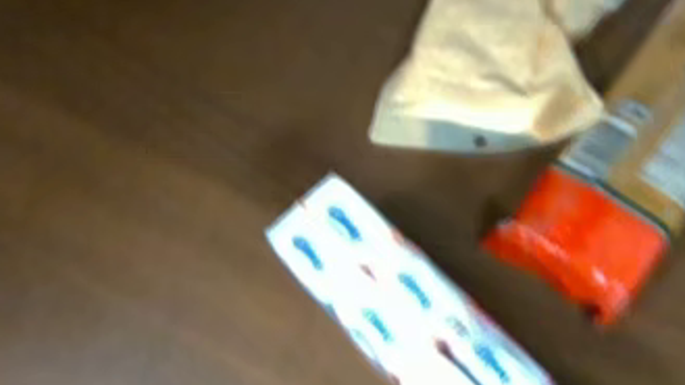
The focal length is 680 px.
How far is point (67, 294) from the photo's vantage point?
459mm

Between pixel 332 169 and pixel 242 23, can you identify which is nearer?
pixel 332 169

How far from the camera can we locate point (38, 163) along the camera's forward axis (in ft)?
1.637

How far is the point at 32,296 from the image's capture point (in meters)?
0.464

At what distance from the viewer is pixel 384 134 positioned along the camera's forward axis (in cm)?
45.5

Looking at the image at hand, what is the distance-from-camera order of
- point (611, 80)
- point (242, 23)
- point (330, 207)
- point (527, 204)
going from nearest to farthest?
point (330, 207), point (527, 204), point (611, 80), point (242, 23)

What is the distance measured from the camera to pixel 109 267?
1.512 ft

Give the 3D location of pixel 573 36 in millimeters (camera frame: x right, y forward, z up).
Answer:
(155, 442, 105)

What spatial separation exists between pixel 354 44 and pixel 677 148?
22.9 cm

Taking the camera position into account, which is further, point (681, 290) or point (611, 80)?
point (611, 80)

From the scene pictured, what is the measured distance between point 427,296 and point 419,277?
11 millimetres

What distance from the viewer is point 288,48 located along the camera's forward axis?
494 mm

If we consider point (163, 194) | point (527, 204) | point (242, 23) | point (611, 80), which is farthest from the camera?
point (242, 23)

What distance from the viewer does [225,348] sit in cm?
42.7

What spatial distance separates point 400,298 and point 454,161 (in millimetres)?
128

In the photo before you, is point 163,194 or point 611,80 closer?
point 611,80

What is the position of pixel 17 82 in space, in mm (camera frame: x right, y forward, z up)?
(-240, 527, 82)

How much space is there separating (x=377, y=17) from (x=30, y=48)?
0.873 feet

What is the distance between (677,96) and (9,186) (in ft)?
1.488

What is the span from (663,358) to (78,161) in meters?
0.407

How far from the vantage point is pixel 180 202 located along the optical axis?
0.467 meters

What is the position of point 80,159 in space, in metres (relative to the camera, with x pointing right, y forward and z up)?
(-0.183, 0.494, 0.023)

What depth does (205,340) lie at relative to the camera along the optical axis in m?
0.431
